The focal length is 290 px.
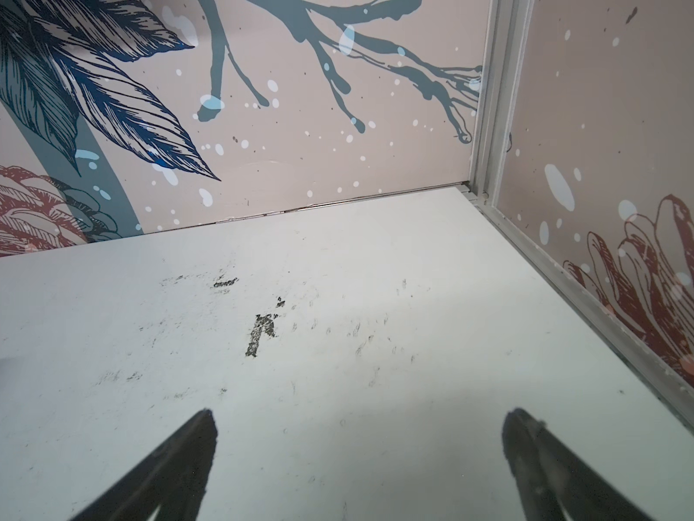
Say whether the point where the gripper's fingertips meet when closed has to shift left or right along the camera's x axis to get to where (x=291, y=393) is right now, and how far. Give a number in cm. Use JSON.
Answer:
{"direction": "left", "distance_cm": 4.6}

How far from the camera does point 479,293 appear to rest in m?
0.280

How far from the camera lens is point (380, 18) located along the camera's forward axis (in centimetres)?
37.5

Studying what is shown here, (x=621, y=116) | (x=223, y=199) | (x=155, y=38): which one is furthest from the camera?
(x=223, y=199)

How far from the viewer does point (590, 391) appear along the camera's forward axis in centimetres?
19.8

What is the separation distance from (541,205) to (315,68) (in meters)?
0.353

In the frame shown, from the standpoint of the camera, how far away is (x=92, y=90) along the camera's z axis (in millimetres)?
396

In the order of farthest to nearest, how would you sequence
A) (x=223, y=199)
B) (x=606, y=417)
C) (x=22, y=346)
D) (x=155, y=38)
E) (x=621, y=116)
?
(x=223, y=199) > (x=155, y=38) > (x=22, y=346) > (x=621, y=116) > (x=606, y=417)

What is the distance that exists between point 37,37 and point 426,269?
0.526m

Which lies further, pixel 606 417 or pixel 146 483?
pixel 606 417

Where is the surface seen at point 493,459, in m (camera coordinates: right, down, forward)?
(0.091, 0.115, 0.177)

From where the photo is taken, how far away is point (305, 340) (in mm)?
264

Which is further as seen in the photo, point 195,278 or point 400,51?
point 400,51

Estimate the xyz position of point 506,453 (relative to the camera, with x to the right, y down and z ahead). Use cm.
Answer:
(5.1, 5.8, 9.2)

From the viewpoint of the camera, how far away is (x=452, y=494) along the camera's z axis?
167 millimetres

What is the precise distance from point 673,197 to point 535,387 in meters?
0.185

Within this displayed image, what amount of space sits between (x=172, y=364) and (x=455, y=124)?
472 mm

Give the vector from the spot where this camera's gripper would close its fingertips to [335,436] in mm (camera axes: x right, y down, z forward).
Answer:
(-11, 62, 104)

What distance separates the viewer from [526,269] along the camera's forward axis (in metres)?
0.298

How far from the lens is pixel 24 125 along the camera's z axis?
1.340 ft

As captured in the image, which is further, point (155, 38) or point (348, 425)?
point (155, 38)

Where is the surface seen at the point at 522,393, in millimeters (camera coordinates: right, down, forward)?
(126, 89, 204)

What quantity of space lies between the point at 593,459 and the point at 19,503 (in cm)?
35.5

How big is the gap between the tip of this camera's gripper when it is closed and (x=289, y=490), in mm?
123

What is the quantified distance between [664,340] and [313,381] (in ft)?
1.024

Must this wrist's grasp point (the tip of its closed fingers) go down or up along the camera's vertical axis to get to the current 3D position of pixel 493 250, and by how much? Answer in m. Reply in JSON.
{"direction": "up", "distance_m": 0.060}

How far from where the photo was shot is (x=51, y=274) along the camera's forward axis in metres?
0.397
